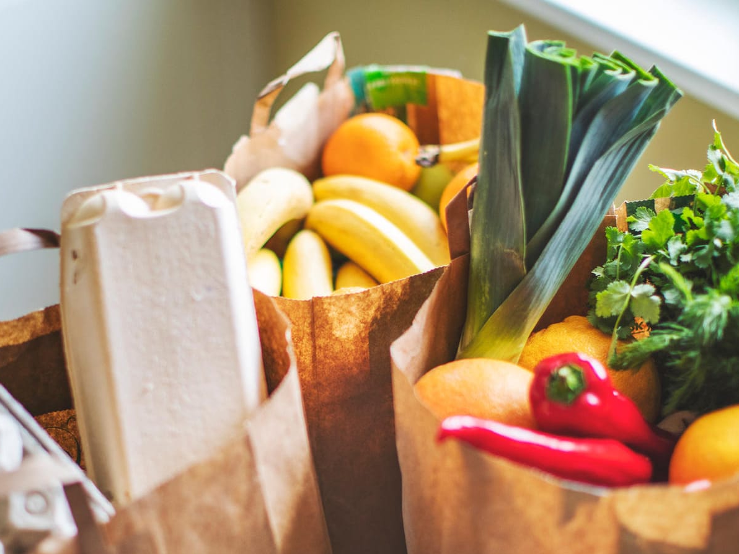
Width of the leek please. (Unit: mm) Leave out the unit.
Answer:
87
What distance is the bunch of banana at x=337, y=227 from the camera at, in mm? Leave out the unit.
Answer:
893
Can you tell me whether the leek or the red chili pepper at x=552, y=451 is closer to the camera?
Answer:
red chili pepper
